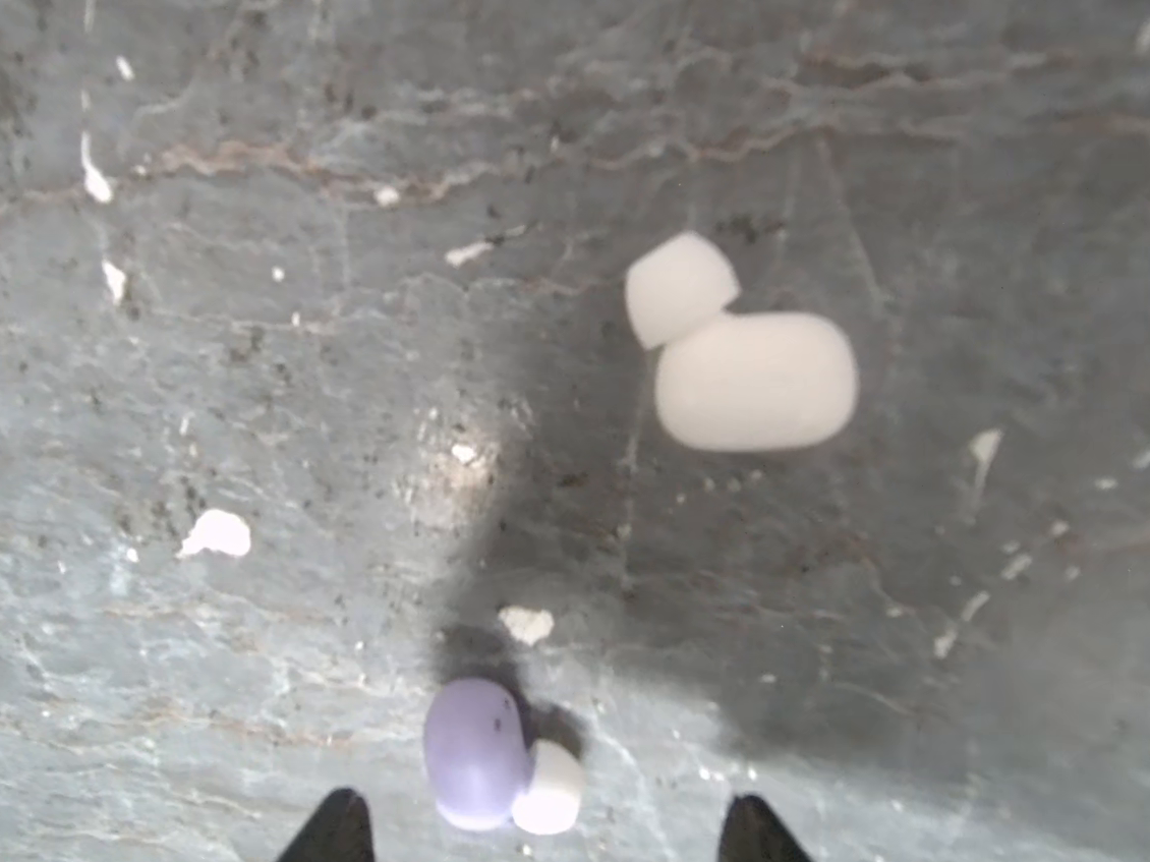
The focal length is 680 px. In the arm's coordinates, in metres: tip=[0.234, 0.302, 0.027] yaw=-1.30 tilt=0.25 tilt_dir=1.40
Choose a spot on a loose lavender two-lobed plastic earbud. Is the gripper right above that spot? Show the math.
Loose lavender two-lobed plastic earbud: at (474, 752)
Going straight down, the gripper lands at: (565, 734)
Error right in the picture ≈ -0.011 m
Error up in the picture ≈ 0.006 m (measured parallel to the ground, though from here the point appears below the landing spot)
Picture right, in the arm's axes = (cos(yaw), sin(yaw)) = (cos(-1.30), sin(-1.30)) = (0.267, -0.964)
Picture up, in the arm's axes = (-sin(yaw), cos(yaw)) = (0.964, 0.267)
Move = error right · picture right + error up · picture up = -0.011 · (0.267, -0.964) + 0.006 · (0.964, 0.267) = (0.003, 0.012) m
Target = tip + move = (0.234, 0.302) + (0.003, 0.012) = (0.237, 0.314) m
Length of the move = √(0.003² + 0.012²) = 0.012 m
Lined up (within 0.02 m)? 0.012 < 0.02, so yes
